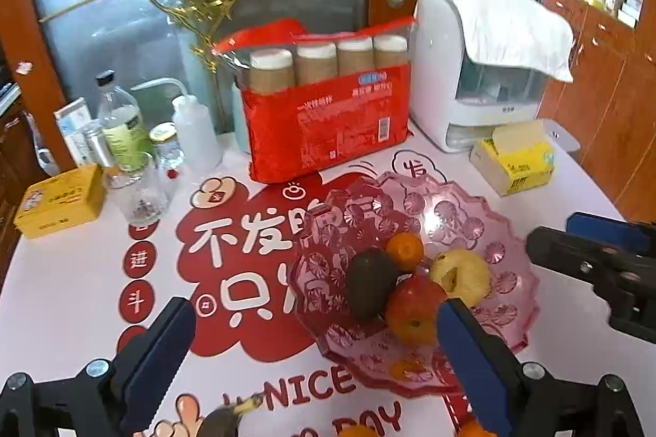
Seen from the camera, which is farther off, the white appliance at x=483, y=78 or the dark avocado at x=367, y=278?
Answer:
the white appliance
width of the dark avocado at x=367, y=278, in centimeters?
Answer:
5.0 centimeters
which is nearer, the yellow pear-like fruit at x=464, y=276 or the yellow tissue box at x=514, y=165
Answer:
the yellow pear-like fruit
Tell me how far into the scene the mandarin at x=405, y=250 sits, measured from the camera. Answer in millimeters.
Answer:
361 millimeters
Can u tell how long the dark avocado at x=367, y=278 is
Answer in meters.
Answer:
0.073 meters
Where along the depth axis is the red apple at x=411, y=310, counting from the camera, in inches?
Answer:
11.5 inches
